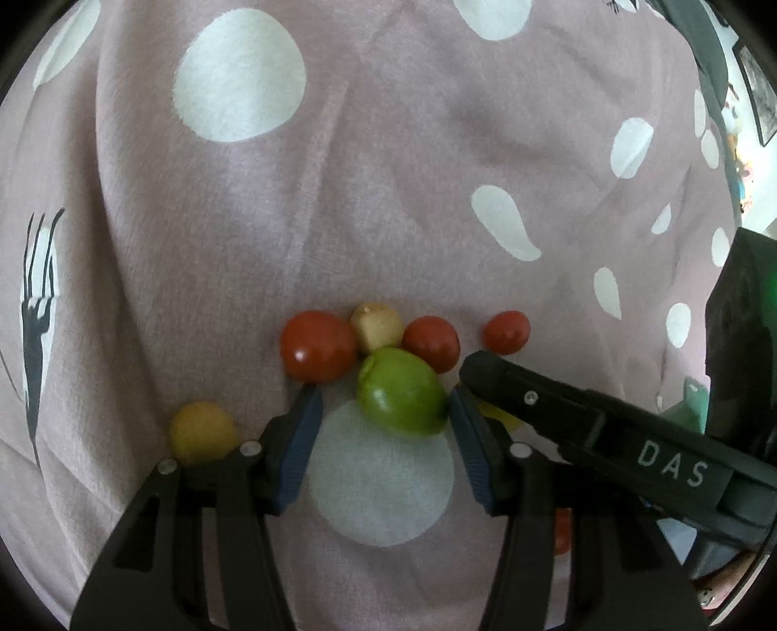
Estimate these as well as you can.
**Question:** Calculate the distance from the red tomato located at (x=316, y=340) to the yellow fruit located at (x=203, y=435). Measure in m. Just the number.
**Answer:** 0.056

**Question:** How wide does the hand have to open to take the green fruit located at (x=400, y=393)? Measure in m. Just the number.
**Answer:** 0.039

**Question:** If I'm looking through this camera, how far away is the green fruit located at (x=400, y=393)? Measure in m. Just the number.
**Answer:** 0.110

